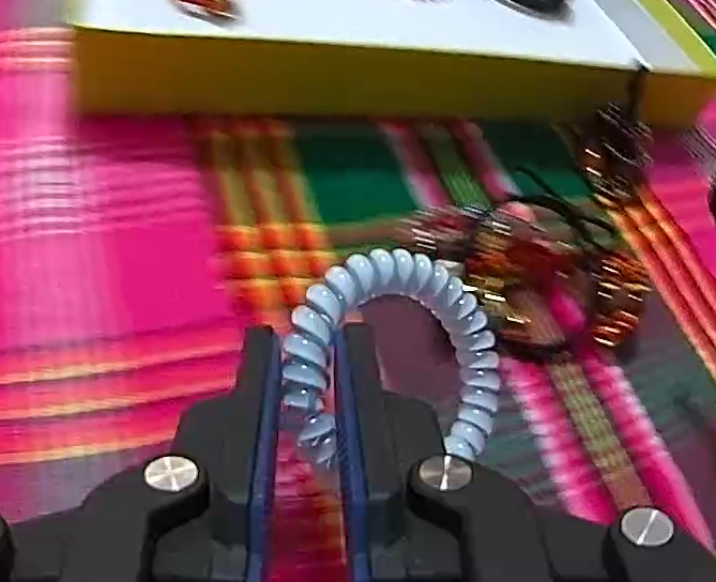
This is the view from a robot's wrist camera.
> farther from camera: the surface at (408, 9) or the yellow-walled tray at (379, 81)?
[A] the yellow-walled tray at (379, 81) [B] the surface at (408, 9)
B
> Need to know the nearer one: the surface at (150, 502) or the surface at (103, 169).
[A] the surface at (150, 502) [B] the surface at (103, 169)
A
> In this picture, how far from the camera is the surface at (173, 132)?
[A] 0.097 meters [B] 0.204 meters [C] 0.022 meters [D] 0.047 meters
B
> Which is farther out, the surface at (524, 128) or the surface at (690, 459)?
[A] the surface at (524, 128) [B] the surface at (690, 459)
A
